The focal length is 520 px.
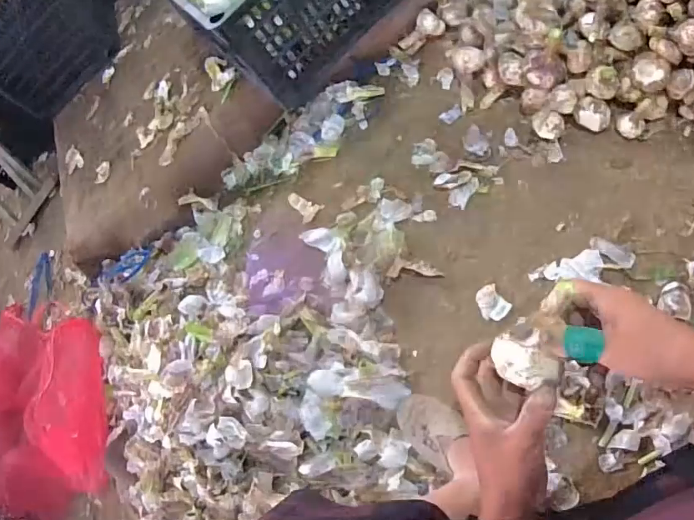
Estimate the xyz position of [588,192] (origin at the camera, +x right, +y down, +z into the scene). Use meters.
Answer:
(0.361, -0.100, 0.710)

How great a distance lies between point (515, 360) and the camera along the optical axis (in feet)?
1.151

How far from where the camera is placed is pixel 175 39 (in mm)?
1040

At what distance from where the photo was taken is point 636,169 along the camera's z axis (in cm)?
68.7

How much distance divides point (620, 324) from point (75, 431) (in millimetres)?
891

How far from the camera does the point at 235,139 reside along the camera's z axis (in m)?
0.928

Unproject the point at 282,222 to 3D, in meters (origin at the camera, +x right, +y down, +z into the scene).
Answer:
(-0.117, -0.064, 0.914)

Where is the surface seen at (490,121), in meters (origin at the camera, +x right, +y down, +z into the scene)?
(0.233, -0.229, 0.805)

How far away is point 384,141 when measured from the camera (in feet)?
2.869

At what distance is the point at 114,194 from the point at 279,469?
60.9 cm

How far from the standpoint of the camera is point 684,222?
63.8 cm

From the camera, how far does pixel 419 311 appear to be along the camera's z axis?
0.768 m

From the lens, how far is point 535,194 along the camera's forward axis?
2.426ft

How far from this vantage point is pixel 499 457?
1.114 feet
